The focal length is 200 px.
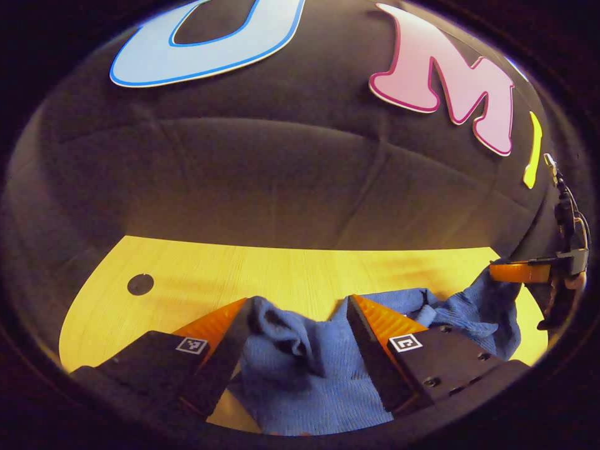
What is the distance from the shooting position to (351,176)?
0.918 ft

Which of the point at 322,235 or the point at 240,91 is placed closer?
the point at 240,91

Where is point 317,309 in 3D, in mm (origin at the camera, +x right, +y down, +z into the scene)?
(29, 156, 300)

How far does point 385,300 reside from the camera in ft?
0.996

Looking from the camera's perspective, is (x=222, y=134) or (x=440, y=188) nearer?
(x=222, y=134)

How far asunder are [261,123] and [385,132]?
0.539ft

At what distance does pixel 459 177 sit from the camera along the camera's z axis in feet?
0.880

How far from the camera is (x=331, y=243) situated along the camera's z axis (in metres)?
0.400

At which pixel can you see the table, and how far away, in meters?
(197, 281), 0.319 meters

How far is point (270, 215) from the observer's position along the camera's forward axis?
338 mm

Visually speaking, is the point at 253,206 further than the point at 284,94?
Yes

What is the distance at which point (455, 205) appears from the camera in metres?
0.318

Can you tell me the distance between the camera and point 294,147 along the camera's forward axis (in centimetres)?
24.2

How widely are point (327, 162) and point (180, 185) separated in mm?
228

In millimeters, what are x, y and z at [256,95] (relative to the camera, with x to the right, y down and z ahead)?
(-49, -171, 182)

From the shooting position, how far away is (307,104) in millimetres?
195

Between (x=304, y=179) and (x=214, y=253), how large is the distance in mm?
252

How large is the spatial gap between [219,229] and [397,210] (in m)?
0.332
